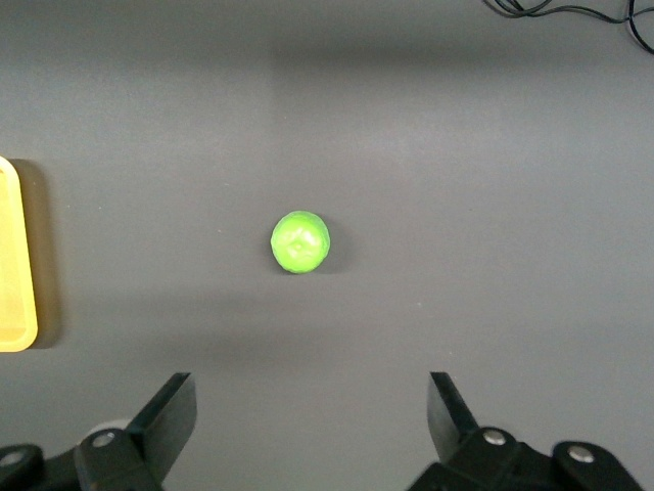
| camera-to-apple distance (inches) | 17.8 |
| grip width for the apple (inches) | 2.9 |
